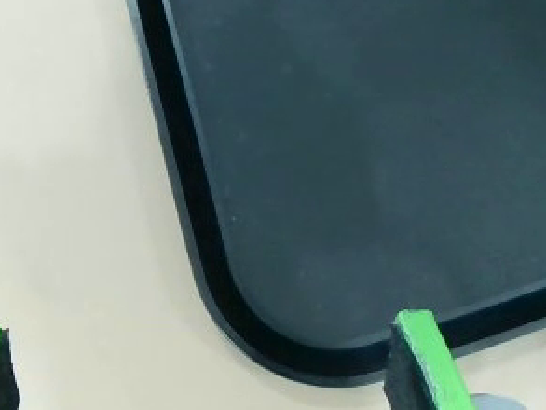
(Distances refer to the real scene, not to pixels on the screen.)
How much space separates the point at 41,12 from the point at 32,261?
0.378 ft

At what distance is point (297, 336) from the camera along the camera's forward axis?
27.4 centimetres

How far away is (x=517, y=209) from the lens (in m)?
0.28

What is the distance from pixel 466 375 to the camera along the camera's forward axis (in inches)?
10.77

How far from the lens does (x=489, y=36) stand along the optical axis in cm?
28.7

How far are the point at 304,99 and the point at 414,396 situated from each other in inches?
7.32

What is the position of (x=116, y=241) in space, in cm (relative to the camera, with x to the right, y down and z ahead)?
(-6.6, 1.6, 28.1)

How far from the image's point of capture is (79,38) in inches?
11.39

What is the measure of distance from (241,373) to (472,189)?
4.88 inches

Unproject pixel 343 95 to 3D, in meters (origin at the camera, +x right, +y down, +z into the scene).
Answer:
(0.031, -0.046, 0.284)

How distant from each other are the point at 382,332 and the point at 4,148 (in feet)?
0.60

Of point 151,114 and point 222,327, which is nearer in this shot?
point 222,327

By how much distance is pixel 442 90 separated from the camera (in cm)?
28.4

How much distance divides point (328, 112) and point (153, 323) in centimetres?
11.5

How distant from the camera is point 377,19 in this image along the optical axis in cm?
28.7

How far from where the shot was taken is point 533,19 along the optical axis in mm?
288

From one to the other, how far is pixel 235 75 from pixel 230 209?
0.189ft

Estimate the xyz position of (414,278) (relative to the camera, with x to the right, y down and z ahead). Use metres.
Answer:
(0.059, 0.031, 0.276)

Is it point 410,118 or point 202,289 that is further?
point 410,118

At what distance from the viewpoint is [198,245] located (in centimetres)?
26.4
